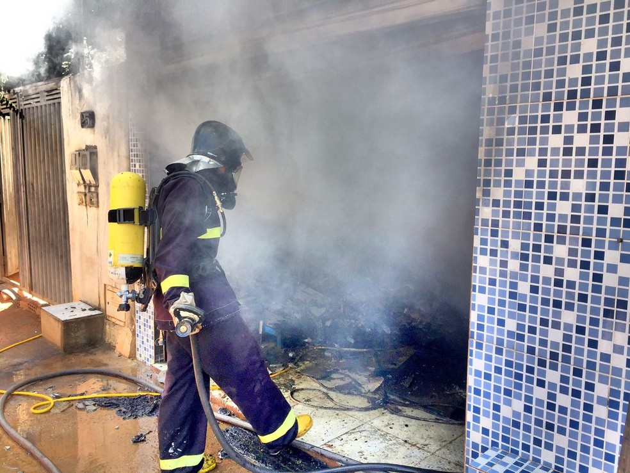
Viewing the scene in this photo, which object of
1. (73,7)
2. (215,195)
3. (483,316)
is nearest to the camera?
(483,316)

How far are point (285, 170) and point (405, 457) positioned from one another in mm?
5252

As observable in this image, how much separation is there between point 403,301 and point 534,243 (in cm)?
392

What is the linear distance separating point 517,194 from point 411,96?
439 cm

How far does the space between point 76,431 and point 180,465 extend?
156 cm

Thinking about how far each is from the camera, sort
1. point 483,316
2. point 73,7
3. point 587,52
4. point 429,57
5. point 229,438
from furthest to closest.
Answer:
1. point 73,7
2. point 429,57
3. point 229,438
4. point 483,316
5. point 587,52

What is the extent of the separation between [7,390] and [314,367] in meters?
3.35

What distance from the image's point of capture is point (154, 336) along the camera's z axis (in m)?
5.55

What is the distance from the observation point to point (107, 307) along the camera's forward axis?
6.42 m

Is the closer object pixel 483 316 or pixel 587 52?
pixel 587 52

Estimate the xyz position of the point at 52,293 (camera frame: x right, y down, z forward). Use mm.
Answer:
(-4393, 960, 7957)

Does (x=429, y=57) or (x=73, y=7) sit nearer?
(x=429, y=57)

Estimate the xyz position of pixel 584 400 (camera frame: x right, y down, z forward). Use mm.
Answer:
(1364, 827, 2400)

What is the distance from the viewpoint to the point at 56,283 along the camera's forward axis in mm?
7805

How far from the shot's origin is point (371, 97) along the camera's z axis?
22.9ft

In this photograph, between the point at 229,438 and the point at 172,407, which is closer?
the point at 172,407

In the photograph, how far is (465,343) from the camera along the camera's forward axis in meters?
5.35

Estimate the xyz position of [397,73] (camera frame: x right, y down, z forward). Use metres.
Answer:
(1.12, -2.21, 6.44)

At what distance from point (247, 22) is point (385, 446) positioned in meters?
4.08

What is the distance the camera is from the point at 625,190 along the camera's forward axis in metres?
2.24

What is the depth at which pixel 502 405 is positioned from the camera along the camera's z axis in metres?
2.70

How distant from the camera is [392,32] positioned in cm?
448

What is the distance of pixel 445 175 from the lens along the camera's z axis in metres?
6.73
